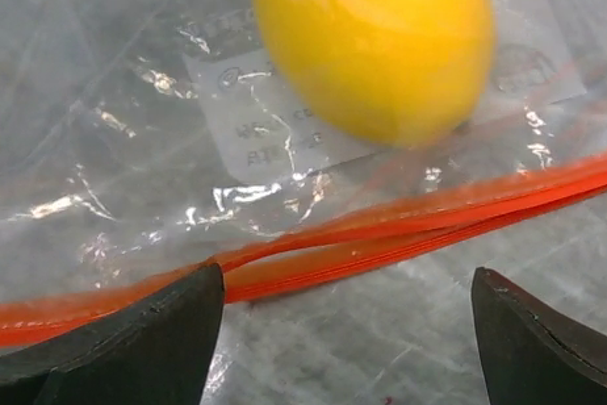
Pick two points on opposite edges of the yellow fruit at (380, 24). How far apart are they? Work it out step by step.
Real span ~ 7.0 cm
Edge pixels: (259, 24), (494, 24)
Span in the image = 494 - 259 = 235 px
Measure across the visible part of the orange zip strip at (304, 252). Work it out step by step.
Real span ~ 1.9 cm
Edge pixels: (299, 232), (312, 284)
Span in the image = sqrt((312 - 299)**2 + (284 - 232)**2) = 54 px
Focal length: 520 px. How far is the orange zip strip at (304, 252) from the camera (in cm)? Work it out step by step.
Depth = focal length * real span / span in the image = 520 * 1.9 / 54 = 18.3 cm
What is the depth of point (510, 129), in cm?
18.9
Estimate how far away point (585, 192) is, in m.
0.18
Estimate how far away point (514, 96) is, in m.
0.19
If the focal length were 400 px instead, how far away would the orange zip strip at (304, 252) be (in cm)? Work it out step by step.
Depth = focal length * real span / span in the image = 400 * 1.9 / 54 = 14.1 cm
